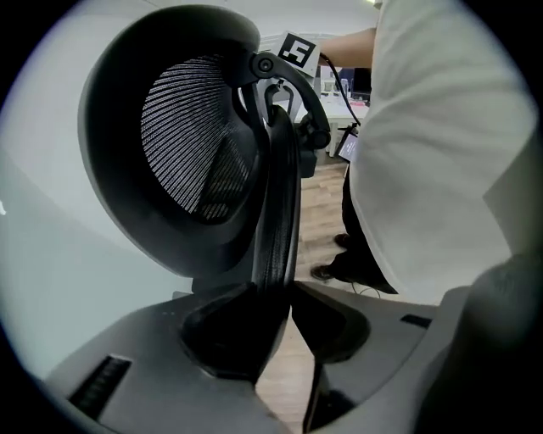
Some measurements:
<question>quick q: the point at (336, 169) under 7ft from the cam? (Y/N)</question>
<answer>Y</answer>
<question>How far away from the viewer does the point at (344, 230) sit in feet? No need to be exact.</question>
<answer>Roughly 4ft</answer>
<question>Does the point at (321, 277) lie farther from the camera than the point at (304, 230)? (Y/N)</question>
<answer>N</answer>
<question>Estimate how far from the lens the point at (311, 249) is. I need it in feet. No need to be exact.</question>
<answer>Roughly 4ft</answer>
